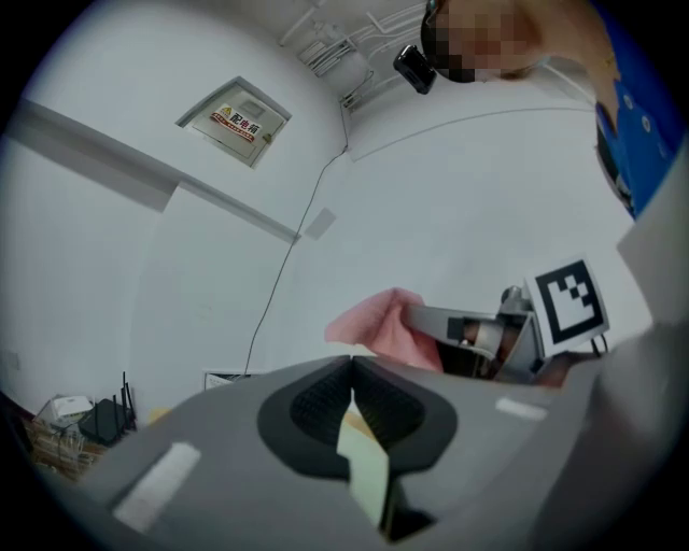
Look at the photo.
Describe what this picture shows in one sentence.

A fisheye view past black gripper fingers shows a pink cloth held by another gripper with a black-and-white marker, in a white-walled room with a person in blue leaning in at the upper right.

Is point x=266, y=198 more in the foreground than point x=437, y=235? (Y/N)

N.

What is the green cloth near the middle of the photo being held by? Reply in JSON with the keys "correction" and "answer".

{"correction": "The cloth is pink, not green.", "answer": "another gripper"}

Which is closer to where the photo was taken from, the cloth seen at x=375, y=324 or point x=215, y=312?

cloth seen at x=375, y=324

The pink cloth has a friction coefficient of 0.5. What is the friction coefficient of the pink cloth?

It is 0.5.

Of point x=469, y=284 and point x=243, y=180, which sits deeper in the scene?

point x=243, y=180

From this vantage point, how far off is point x=420, y=307 in millimetres? Number only.

159

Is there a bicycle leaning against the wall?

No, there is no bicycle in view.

